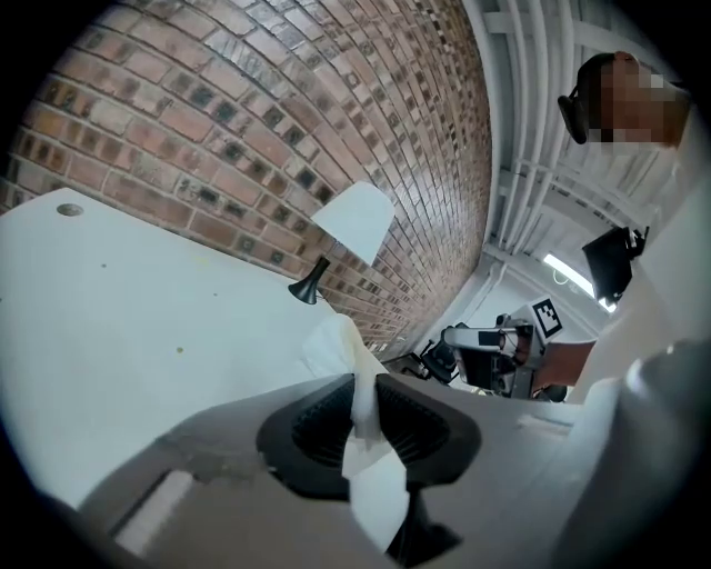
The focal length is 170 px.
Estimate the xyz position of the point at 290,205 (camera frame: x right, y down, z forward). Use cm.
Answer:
(-19.7, -24.0, 42.0)

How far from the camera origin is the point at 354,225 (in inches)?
15.03

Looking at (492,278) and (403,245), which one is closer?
(403,245)

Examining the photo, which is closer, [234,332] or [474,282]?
[234,332]

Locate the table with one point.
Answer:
(122, 333)

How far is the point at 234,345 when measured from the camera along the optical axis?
0.192 metres

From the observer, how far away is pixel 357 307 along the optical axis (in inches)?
36.97

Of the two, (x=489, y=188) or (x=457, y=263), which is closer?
(x=489, y=188)

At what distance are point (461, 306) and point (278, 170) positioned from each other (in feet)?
11.142

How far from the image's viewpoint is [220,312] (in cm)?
21.6

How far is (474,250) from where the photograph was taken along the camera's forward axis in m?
2.114

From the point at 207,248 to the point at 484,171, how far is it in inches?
71.36

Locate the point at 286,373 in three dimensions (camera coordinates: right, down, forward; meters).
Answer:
(-0.107, 0.119, 0.214)

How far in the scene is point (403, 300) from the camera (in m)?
1.338

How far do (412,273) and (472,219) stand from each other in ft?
3.109

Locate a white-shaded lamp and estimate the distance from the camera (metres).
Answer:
[353,220], 0.379 metres

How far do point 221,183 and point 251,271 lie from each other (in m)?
0.230

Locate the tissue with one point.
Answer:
(347, 353)

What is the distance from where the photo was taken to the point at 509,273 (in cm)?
240.7

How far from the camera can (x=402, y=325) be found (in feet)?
5.587
